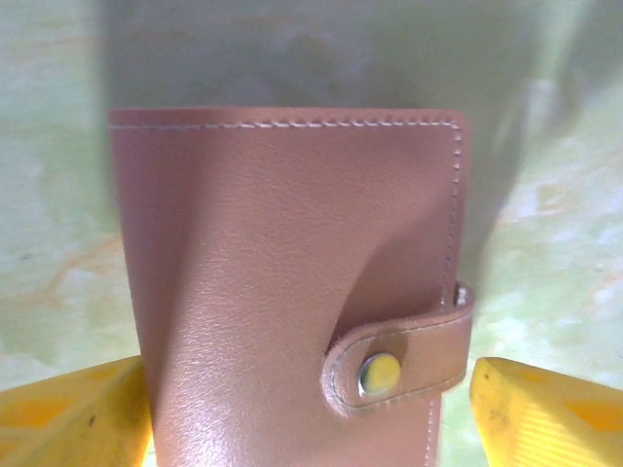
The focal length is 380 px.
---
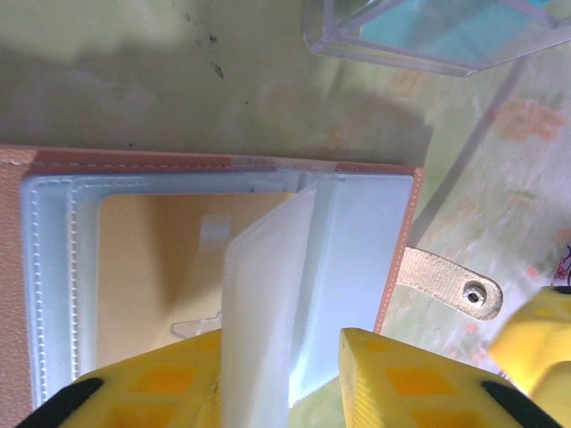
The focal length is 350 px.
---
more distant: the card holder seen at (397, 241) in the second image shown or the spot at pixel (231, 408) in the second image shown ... The card holder seen at (397, 241) in the second image shown.
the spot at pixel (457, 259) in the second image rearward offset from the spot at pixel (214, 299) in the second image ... 6in.
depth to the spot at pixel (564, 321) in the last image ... 4in.
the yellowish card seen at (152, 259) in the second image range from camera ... 3in.
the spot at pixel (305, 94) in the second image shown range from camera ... 4in.
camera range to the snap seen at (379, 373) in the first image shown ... 3in.
